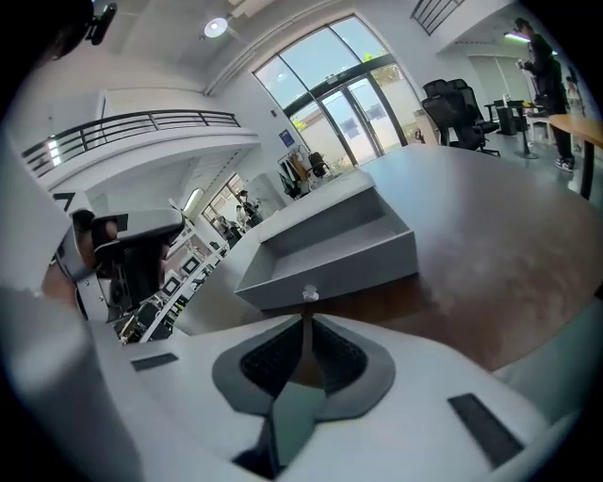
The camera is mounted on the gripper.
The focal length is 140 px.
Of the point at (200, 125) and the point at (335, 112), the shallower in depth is the point at (200, 125).
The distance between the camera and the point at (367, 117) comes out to 301 cm.
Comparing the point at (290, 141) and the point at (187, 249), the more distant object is the point at (290, 141).
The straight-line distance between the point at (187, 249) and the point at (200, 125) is 300 cm.
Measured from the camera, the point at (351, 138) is 348 cm away.
